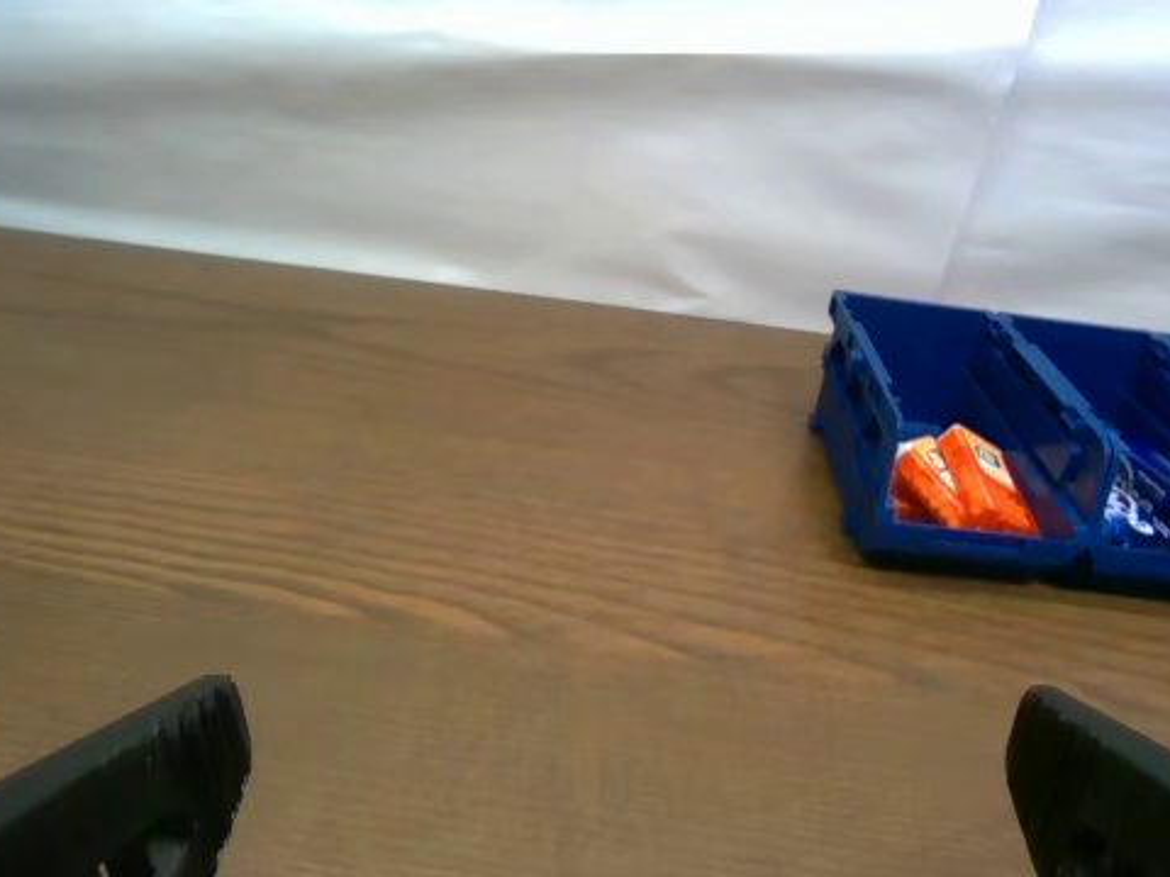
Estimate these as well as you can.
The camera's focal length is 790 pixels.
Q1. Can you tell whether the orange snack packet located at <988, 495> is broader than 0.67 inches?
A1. Yes.

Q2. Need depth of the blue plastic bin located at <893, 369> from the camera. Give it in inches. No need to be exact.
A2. About 19 inches.

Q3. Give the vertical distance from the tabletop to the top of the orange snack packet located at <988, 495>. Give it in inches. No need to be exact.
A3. About 2 inches.

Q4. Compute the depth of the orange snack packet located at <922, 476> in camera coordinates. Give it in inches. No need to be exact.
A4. About 15 inches.

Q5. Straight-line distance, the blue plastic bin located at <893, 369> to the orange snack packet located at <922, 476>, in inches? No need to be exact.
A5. About 4 inches.

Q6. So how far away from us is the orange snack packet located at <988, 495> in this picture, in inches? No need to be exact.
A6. About 15 inches.

